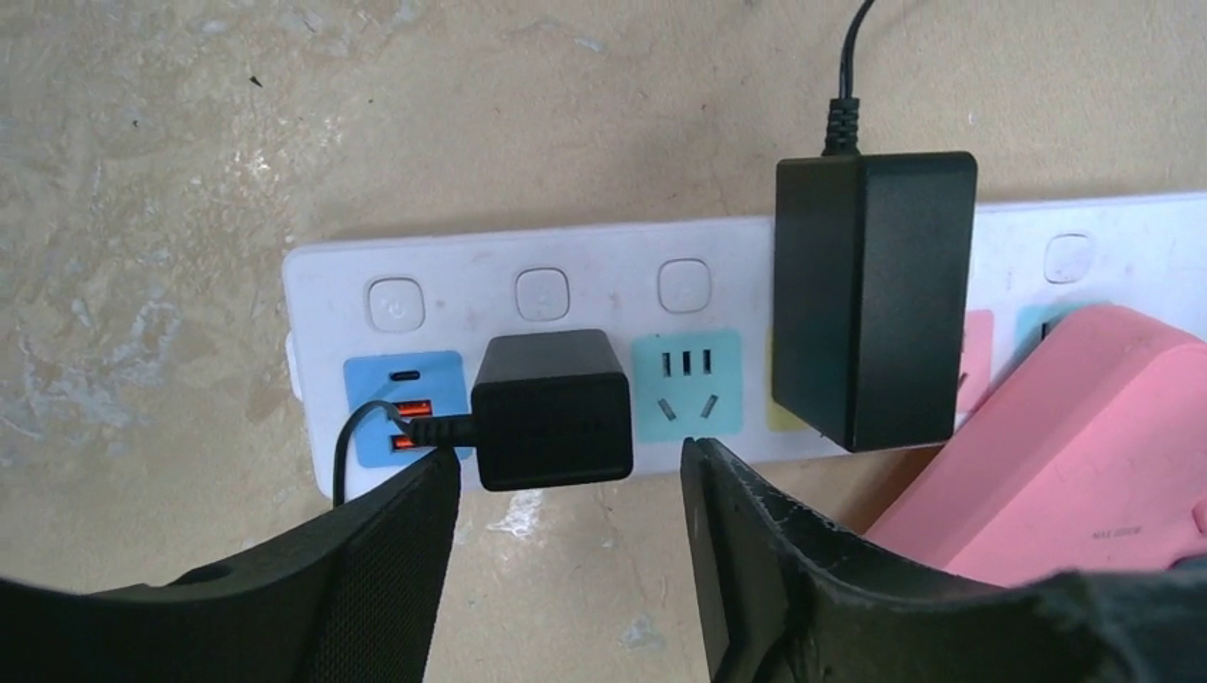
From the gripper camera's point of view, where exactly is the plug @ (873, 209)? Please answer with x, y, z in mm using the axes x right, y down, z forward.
(58, -31, 136)
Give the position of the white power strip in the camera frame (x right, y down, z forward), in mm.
(15, -18, 180)
